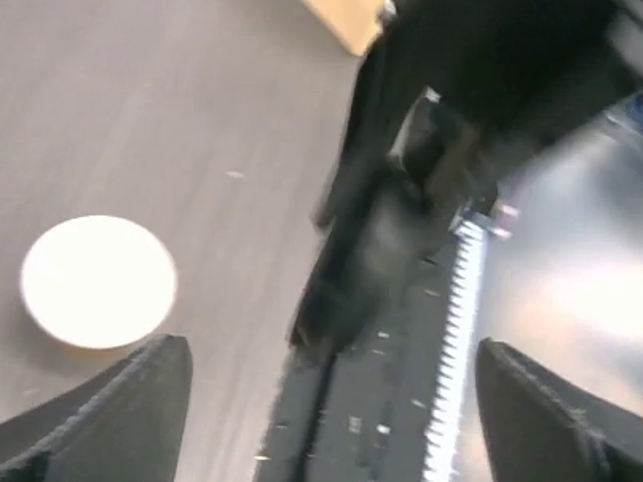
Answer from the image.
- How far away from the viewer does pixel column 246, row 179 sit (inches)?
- The depth is 23.2 inches.
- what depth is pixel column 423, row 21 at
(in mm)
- Depth: 200 millimetres.
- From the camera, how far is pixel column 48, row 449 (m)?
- Approximately 0.082 metres.
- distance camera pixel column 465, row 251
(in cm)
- Roughly 65.7 centimetres from the viewpoint.
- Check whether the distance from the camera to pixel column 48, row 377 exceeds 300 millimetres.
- yes
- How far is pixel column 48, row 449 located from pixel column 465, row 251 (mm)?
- Straight line: 605 millimetres.
